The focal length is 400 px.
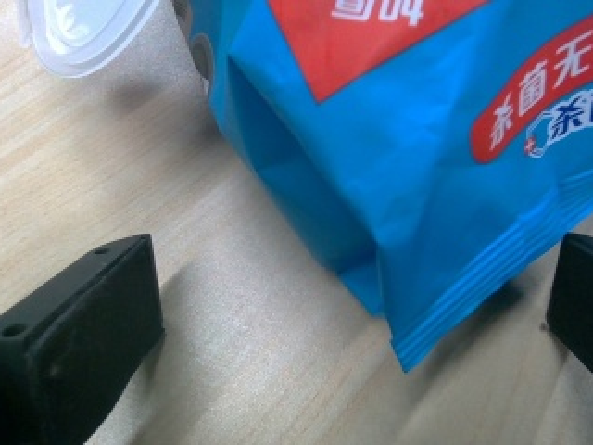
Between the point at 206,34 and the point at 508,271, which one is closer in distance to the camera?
the point at 508,271

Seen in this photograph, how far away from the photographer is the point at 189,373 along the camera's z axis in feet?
0.365

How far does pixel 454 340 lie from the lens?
0.114m

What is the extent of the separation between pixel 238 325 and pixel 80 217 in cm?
6.1

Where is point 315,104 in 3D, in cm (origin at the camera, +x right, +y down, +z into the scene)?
(0.3, -1.9, 6.6)

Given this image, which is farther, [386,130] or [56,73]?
[56,73]

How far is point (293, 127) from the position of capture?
2.75 inches

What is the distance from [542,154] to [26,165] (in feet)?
0.499

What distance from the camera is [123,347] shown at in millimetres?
80

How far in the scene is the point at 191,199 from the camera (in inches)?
5.20

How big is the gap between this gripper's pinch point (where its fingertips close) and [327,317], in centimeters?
2.1

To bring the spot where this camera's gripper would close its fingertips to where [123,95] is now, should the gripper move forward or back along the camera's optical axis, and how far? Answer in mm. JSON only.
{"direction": "forward", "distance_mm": 36}

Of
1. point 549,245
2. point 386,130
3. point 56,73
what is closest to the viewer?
point 386,130

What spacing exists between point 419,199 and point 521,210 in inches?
1.50

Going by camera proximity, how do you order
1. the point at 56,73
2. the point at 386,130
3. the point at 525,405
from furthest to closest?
the point at 56,73 > the point at 525,405 > the point at 386,130

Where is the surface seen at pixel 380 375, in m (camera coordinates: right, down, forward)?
(0.023, 0.042, 0.110)

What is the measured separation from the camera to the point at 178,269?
123mm

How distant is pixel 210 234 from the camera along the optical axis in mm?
127

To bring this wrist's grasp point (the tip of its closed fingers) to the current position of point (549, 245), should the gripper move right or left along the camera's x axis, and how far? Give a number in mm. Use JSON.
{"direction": "right", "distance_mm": 40}

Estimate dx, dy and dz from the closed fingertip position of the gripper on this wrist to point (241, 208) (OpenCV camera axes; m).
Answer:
(-0.032, -0.012, 0.018)

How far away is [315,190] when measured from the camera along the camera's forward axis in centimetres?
9.1

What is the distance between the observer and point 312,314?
0.384 feet

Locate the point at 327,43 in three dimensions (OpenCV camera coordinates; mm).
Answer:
(5, -29, 64)

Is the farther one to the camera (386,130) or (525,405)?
(525,405)

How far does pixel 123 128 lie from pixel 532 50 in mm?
127

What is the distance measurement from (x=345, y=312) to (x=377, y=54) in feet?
0.250

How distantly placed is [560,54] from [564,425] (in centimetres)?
9.5
